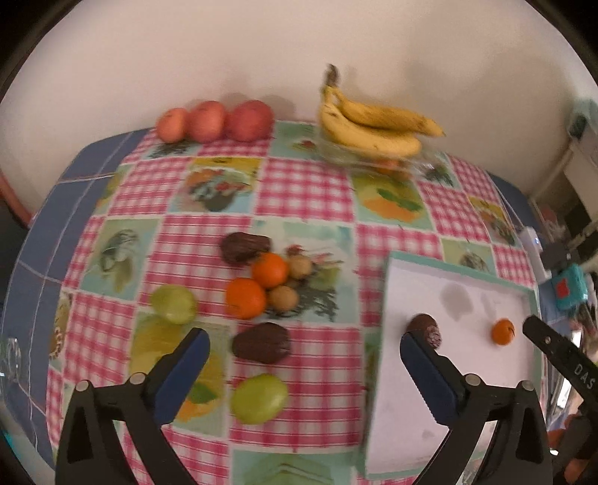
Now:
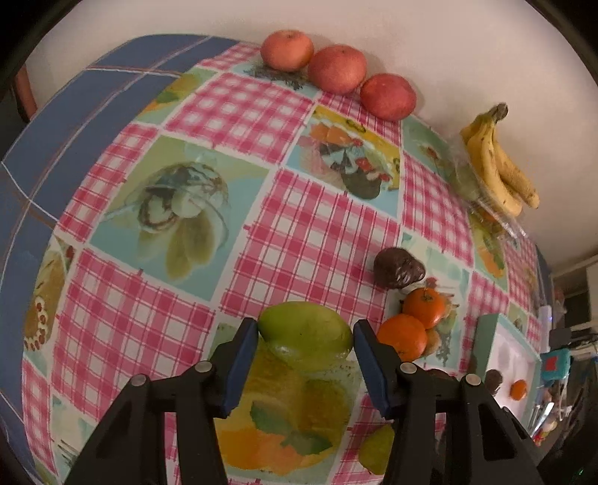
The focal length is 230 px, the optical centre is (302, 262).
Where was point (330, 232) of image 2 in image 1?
[196, 242]
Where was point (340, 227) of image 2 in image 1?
[202, 236]
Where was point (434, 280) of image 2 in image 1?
[297, 247]
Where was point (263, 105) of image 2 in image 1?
[157, 178]
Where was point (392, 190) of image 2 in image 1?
[248, 193]
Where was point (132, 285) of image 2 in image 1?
[100, 303]
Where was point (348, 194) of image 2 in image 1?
[207, 212]
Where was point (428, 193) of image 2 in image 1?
[289, 180]
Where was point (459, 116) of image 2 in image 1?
hidden
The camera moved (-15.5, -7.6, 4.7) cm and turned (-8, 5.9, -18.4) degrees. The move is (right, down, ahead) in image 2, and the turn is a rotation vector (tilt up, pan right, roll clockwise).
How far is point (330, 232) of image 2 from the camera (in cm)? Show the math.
Match in image 1: (196, 242)
Lens distortion: too large to triangulate
Depth: about 18.3 cm
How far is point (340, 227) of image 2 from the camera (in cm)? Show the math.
Match in image 1: (202, 236)
Lens distortion: too large to triangulate
Depth: about 18.7 cm
